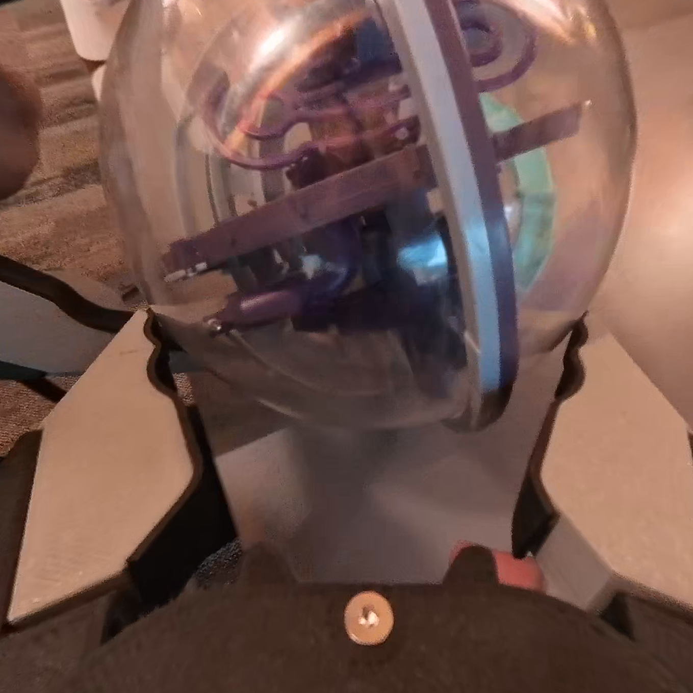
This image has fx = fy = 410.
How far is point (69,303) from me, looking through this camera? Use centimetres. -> Looks like 13.4 centimetres.
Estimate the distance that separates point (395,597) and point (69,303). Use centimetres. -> I get 13.2 centimetres.
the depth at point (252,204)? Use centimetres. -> It's 8.5 centimetres away.
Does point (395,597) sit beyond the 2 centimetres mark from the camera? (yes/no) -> yes
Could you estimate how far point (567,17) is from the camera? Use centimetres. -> It's 7.9 centimetres away.
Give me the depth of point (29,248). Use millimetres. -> Maybe 1271 millimetres.
